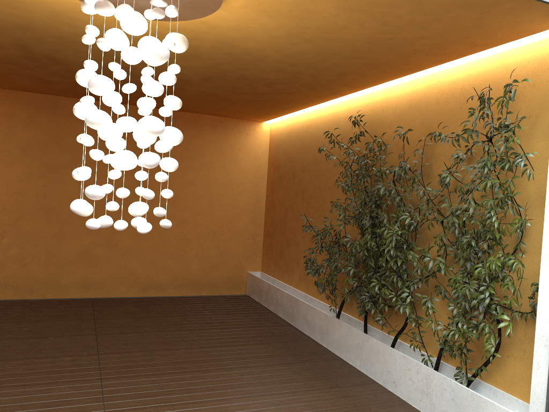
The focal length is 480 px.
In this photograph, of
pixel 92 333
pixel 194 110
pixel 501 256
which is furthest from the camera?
pixel 194 110

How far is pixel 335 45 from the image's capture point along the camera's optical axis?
387 centimetres

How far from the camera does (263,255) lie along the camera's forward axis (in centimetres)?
826

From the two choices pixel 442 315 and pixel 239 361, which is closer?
pixel 442 315

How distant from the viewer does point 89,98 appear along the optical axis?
105 inches

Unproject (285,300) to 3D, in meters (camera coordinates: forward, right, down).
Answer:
(6.71, 0.16, 1.33)

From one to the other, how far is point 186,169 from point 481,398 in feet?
18.3

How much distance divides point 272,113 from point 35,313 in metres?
4.32

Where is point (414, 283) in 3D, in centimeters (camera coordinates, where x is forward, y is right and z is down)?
(456, 134, 74)

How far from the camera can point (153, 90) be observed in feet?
8.51

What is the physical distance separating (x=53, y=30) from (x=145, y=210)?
209 cm

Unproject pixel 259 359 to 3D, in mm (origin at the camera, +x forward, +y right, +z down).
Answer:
(5023, -161, 1623)

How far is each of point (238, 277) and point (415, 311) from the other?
4155 millimetres

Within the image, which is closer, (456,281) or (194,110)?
(456,281)

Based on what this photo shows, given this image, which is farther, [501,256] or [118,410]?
[118,410]

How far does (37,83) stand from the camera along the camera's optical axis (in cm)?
617

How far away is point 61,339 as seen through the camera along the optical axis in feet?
17.2

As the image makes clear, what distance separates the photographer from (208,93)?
607 cm

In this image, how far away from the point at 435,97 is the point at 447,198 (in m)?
1.03

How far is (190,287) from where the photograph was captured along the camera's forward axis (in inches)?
310

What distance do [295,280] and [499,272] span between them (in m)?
3.98

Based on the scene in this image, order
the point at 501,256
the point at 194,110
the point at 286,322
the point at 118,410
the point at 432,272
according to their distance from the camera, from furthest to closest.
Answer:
the point at 194,110, the point at 286,322, the point at 432,272, the point at 118,410, the point at 501,256

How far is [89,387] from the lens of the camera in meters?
4.08
